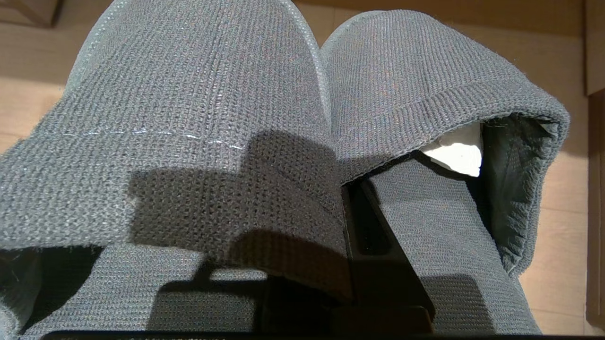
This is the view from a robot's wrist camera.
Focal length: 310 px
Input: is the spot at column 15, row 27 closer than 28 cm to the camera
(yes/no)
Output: No.
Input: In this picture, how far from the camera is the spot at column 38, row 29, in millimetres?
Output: Around 667 mm.
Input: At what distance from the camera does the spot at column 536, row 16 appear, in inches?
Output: Around 25.7 in.
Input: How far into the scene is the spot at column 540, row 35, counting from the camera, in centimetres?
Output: Around 64.5 cm.
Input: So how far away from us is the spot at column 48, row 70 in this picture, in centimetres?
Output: Around 65.1 cm.
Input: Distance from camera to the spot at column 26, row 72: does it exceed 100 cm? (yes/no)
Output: No.
